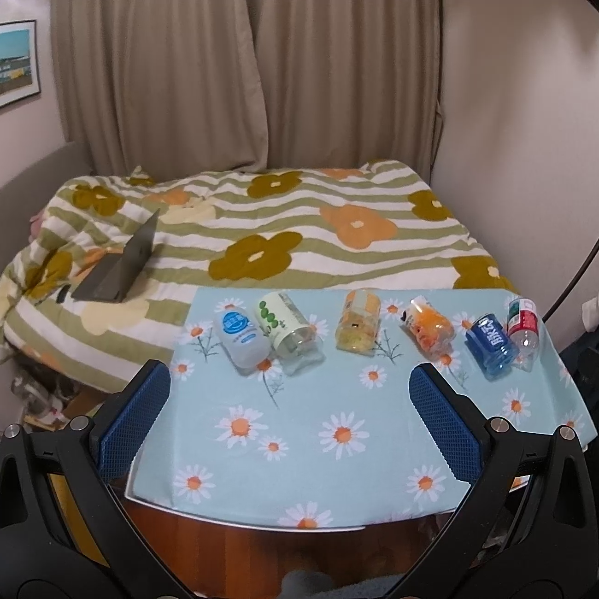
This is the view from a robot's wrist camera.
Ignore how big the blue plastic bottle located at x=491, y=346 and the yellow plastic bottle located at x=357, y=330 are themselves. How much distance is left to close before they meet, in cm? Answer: 15
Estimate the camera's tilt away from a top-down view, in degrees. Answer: 45
